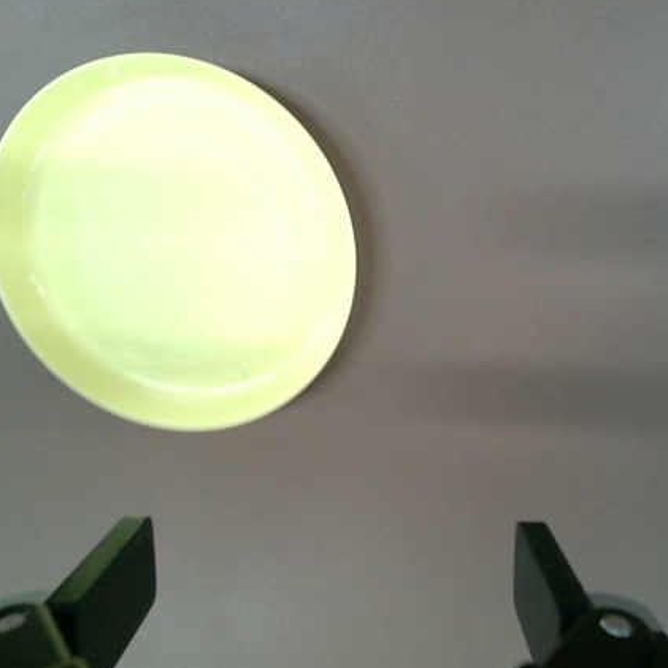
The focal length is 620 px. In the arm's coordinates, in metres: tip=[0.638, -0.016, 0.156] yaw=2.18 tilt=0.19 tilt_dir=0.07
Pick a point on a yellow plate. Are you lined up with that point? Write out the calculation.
Yellow plate: at (172, 251)
Going straight down, the gripper lands at: (387, 345)
Offset right in the picture ~ -0.108 m
Offset up in the picture ~ 0.048 m
Picture right, in the arm's axes = (cos(yaw), sin(yaw)) = (cos(2.18), sin(2.18)) = (-0.572, 0.820)
Picture up, in the arm's axes = (-sin(yaw), cos(yaw)) = (-0.820, -0.572)
Move = offset right * picture right + offset up * picture up = -0.108 * (-0.572, 0.820) + 0.048 * (-0.820, -0.572) = (0.022, -0.116) m
Goal = tip + move = (0.638, -0.016) + (0.022, -0.116) = (0.660, -0.132) m
Length of the move = sqrt(0.022**2 + (-0.116)**2) = 0.118 m
Lined up (within 0.02 m)? 0.118 >= 0.02, so no
